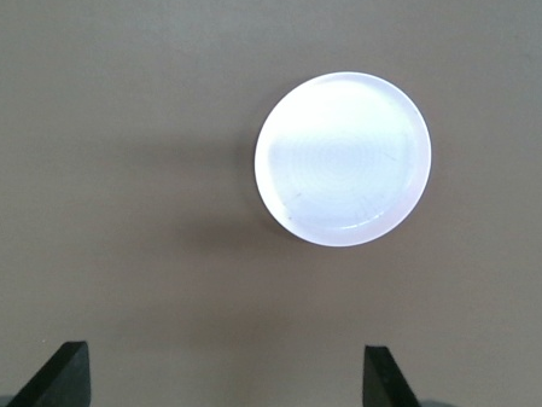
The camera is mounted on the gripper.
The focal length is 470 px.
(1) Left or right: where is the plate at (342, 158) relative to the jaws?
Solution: right
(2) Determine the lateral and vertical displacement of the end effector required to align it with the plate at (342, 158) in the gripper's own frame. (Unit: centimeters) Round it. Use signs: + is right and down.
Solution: [10, -5]
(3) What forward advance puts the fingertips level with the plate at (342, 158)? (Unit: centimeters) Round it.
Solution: 34
